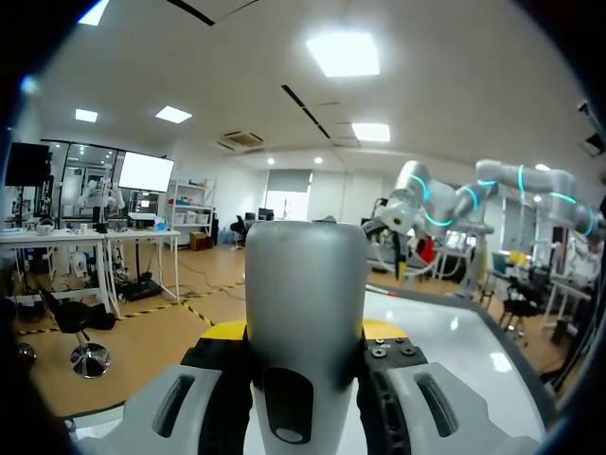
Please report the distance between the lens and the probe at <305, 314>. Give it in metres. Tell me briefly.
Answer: 0.07 m.
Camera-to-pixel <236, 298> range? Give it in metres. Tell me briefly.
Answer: Around 2.17 m.
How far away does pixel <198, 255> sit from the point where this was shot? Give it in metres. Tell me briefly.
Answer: About 3.62 m from the camera.
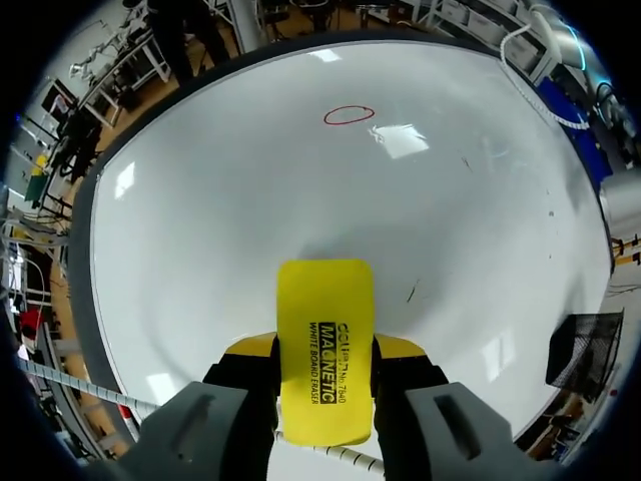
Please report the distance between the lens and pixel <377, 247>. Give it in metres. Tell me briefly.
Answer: 0.14 m.
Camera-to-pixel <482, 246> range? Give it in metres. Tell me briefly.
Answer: Around 0.13 m.
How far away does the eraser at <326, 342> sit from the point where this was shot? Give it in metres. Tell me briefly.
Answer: About 0.09 m from the camera.
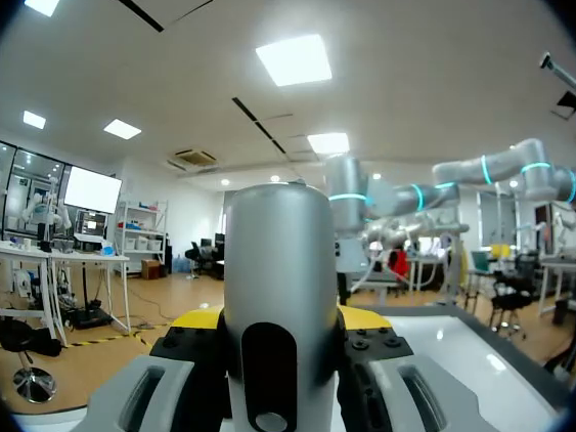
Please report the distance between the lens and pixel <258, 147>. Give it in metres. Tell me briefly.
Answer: 3.68 m.
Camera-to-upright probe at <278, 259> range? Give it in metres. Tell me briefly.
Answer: Around 0.08 m.
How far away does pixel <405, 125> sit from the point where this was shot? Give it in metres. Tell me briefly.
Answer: About 2.53 m from the camera.
